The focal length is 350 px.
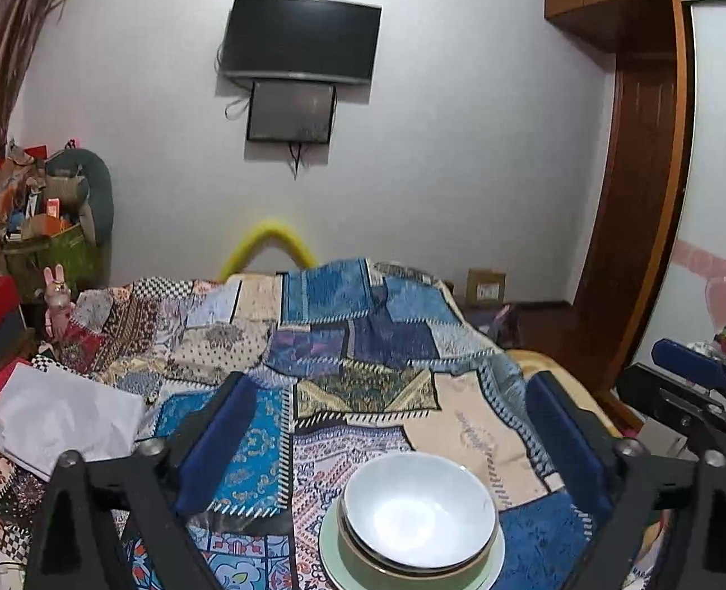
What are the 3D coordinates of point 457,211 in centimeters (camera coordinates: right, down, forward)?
(53.9, -47.7, 187.5)

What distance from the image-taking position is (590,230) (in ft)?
6.85

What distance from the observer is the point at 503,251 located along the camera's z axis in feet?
6.74

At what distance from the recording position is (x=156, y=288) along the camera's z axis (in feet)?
3.30

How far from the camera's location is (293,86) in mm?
1356

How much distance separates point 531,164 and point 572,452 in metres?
2.20

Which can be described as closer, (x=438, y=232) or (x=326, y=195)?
(x=326, y=195)

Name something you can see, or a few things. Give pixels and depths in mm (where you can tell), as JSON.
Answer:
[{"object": "green plate", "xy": [347, 584]}, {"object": "nested bowls", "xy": [419, 517], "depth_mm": 304}, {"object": "patchwork bedspread", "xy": [369, 331], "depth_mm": 811}]

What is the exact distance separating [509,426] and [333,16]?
1.75 m

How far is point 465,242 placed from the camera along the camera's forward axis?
1.97 meters

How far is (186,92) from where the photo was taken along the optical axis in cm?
130.7

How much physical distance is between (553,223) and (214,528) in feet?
7.93

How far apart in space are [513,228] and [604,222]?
0.73 m

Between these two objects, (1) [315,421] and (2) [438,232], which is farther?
(2) [438,232]

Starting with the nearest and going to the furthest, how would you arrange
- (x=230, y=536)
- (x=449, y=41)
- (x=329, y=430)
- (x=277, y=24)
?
(x=230, y=536)
(x=329, y=430)
(x=277, y=24)
(x=449, y=41)

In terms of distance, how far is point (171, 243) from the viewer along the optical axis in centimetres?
158.9

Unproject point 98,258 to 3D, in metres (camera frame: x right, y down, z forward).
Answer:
(-1.379, -0.169, 1.388)

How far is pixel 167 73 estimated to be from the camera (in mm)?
1233
